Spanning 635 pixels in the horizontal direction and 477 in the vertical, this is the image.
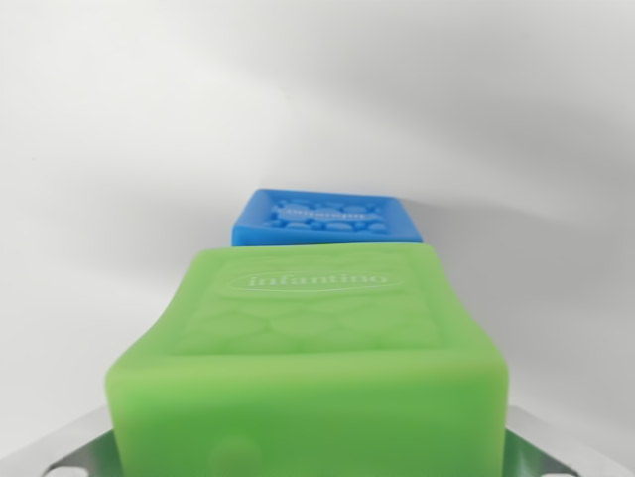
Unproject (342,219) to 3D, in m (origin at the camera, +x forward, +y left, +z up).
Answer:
(0.155, -0.005, 0.006)

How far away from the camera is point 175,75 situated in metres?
0.174

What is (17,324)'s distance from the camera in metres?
0.201

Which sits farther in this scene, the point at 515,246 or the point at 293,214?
the point at 515,246

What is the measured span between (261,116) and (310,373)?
0.407ft

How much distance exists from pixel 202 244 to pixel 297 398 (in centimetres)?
12.7

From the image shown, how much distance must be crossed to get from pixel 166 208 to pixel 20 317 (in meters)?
0.076

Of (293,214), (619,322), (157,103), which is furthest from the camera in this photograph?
(619,322)

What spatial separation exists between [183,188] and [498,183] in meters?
0.116

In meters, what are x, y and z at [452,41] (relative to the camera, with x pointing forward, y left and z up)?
(0.171, -0.043, 0.067)

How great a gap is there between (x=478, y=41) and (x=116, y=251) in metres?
0.151

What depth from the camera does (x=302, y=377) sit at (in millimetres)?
73

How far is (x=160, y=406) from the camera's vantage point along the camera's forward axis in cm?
7.3

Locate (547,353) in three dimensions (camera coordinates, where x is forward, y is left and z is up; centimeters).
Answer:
(20.3, -8.9, -4.5)

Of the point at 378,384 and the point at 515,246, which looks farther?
the point at 515,246

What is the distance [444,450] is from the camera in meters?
0.079

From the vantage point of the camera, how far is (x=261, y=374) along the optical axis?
7.3 centimetres

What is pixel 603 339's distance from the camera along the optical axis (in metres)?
0.201

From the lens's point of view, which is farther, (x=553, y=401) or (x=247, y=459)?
(x=553, y=401)

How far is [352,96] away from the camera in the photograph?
0.176 m

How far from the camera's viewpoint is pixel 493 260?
192mm

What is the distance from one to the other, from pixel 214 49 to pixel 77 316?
116mm

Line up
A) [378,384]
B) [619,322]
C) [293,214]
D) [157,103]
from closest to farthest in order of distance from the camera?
[378,384] → [293,214] → [157,103] → [619,322]
